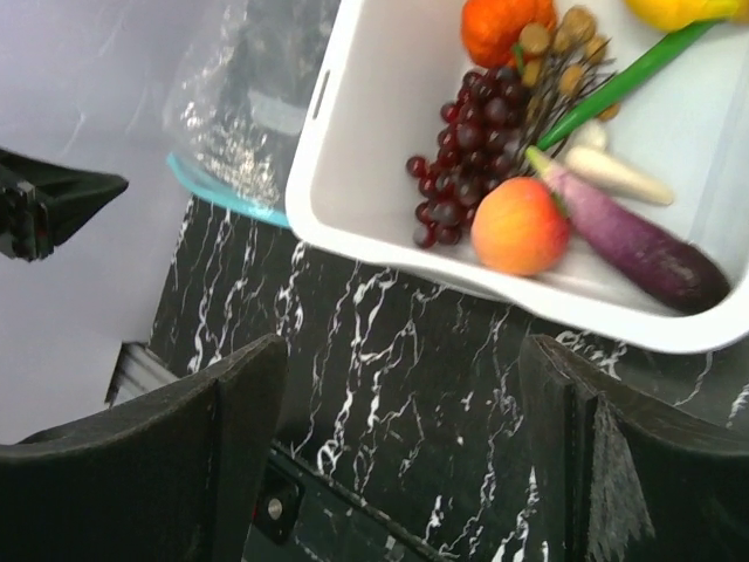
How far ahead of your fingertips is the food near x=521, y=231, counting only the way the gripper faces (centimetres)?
17.1
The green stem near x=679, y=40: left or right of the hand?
right
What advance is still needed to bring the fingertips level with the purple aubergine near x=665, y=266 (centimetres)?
13.4
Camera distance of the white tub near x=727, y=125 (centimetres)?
35.5
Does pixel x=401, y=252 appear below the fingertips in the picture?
no
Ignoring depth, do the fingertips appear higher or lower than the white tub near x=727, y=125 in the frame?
lower
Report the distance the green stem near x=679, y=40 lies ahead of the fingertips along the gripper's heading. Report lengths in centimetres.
28.6
